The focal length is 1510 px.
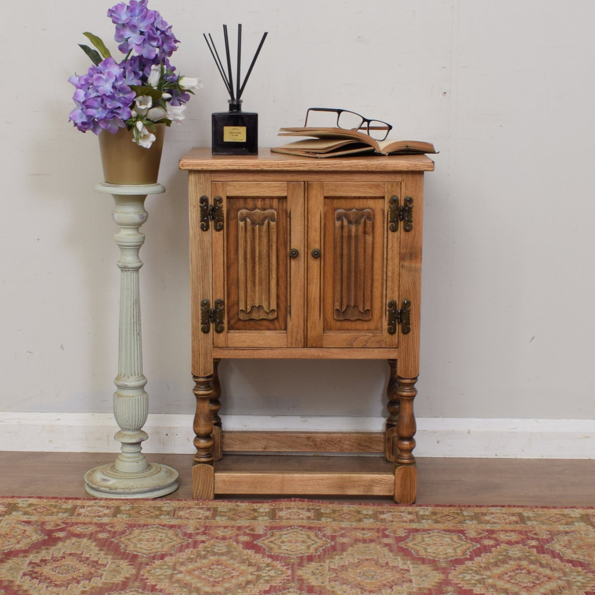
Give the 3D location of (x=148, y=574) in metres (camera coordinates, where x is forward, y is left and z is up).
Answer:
(3.88, 0.38, -0.71)

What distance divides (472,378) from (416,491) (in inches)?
28.7

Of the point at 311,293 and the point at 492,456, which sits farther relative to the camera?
the point at 492,456

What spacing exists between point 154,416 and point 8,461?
1.84 feet

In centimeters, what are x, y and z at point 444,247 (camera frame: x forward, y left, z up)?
(533, -52, 18)

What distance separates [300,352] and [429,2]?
1.34m

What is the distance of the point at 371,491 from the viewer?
4.70m

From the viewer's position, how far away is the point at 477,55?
16.8ft

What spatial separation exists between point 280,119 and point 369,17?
0.47 m

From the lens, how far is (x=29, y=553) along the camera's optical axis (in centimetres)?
405

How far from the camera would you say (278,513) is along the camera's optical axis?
14.9 feet

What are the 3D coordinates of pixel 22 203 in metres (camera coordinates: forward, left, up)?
(5.35, 0.97, 0.33)

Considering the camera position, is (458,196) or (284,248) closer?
(284,248)

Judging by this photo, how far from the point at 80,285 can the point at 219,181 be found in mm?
1239

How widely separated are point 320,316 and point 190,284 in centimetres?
40

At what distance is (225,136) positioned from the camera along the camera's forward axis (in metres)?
4.62

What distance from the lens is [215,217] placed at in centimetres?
440

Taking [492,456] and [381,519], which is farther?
[492,456]

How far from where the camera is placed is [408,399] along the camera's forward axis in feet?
15.2

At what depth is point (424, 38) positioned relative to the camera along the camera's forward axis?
5099 mm

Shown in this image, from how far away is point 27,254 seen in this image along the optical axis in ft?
17.7
